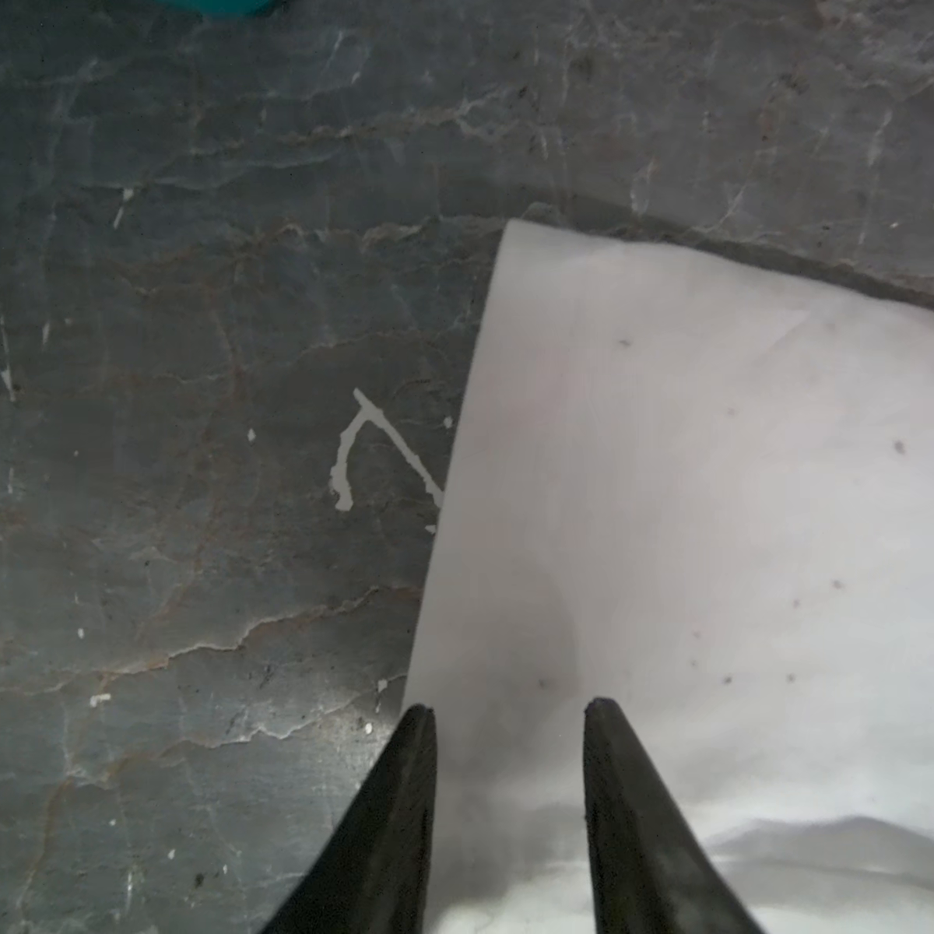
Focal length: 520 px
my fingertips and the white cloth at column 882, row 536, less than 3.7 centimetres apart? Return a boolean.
false
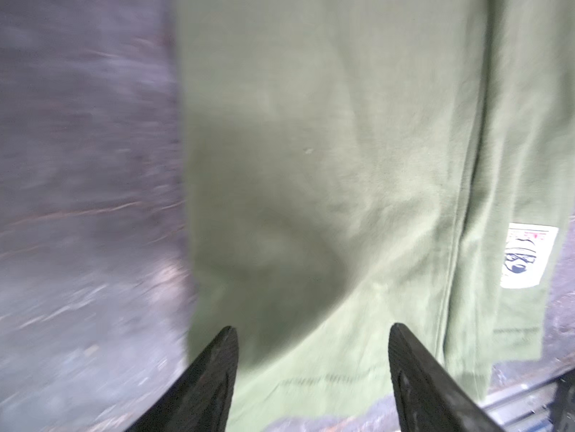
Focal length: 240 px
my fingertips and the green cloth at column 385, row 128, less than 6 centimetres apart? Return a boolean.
false
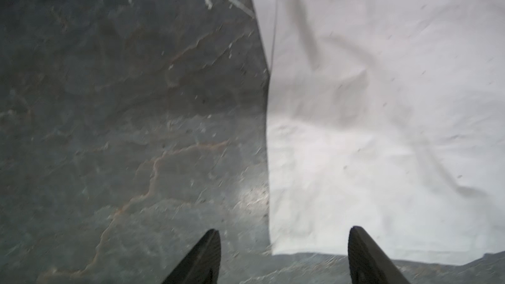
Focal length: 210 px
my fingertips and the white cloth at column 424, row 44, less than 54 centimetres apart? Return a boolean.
true
